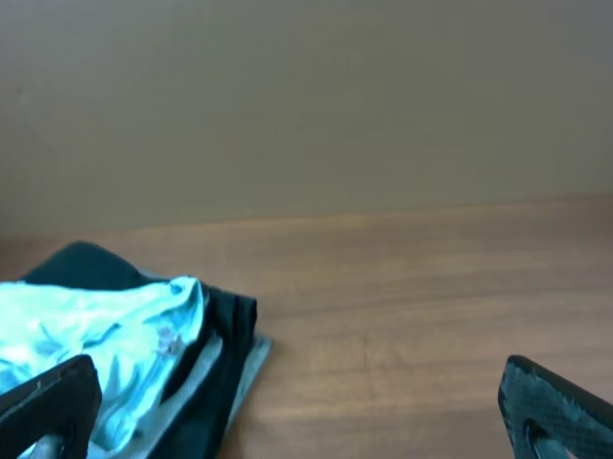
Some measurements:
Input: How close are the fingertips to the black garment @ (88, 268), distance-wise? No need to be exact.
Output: Something like 41 cm.
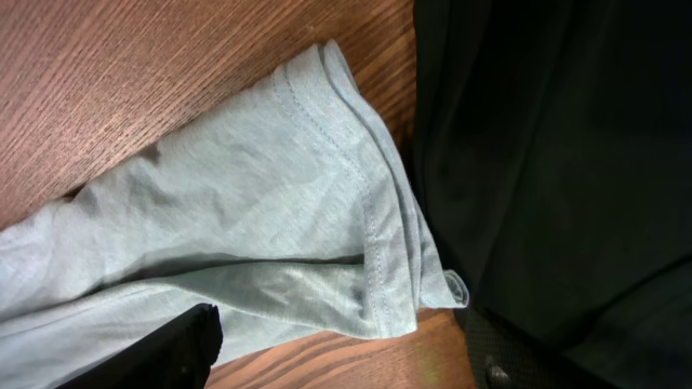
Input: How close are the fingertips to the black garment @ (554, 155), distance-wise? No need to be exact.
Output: Something like 13 cm.
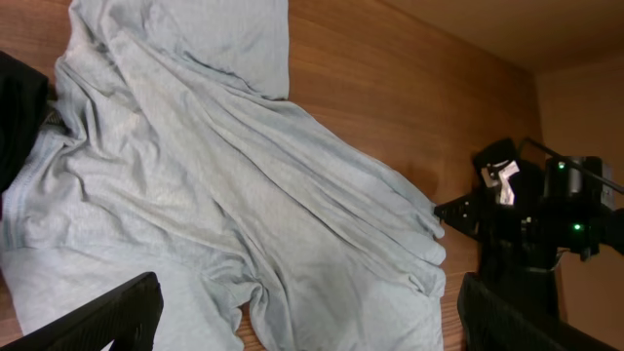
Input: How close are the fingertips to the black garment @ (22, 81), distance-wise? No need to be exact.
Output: Something like 27 cm.
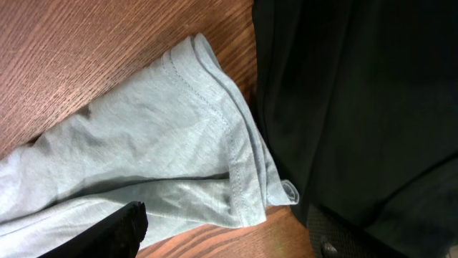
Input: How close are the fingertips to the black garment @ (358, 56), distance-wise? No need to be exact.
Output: Something like 13 cm.
